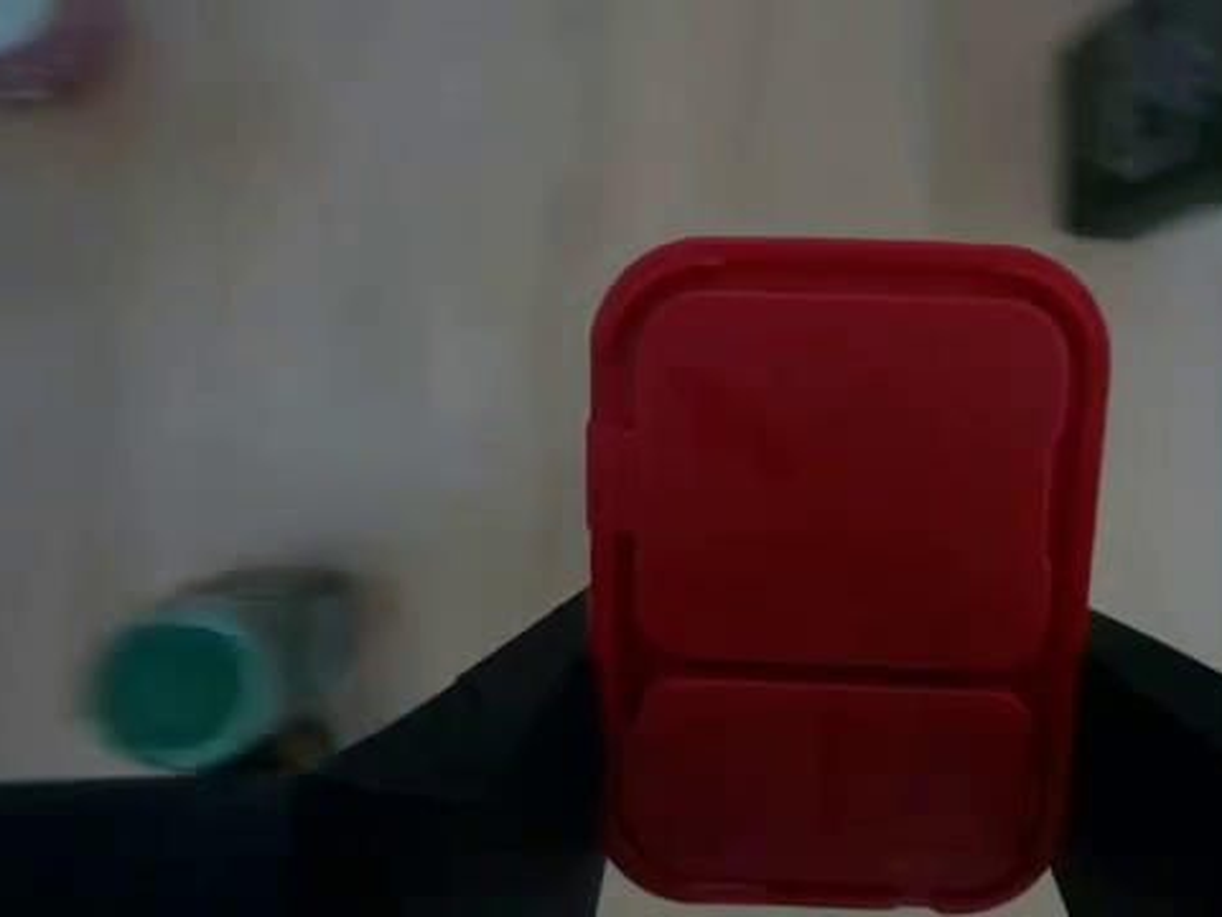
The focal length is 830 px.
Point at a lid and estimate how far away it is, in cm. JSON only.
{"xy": [841, 510], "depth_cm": 7.3}
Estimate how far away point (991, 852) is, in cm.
7.7
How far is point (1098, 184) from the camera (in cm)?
22.6
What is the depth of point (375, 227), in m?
0.33
